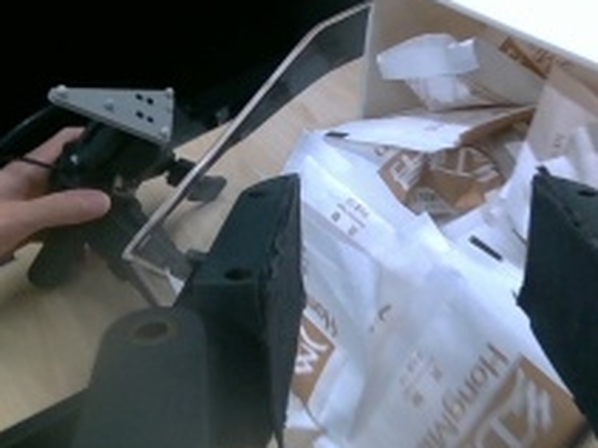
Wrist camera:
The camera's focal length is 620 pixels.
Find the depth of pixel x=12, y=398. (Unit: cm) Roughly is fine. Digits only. 42
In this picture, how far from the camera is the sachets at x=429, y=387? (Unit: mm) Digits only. 144
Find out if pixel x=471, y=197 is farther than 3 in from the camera yes
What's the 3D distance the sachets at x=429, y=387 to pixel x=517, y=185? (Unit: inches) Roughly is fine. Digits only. 2
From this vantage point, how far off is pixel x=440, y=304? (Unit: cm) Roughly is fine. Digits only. 15
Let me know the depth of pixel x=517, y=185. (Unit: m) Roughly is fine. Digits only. 0.15
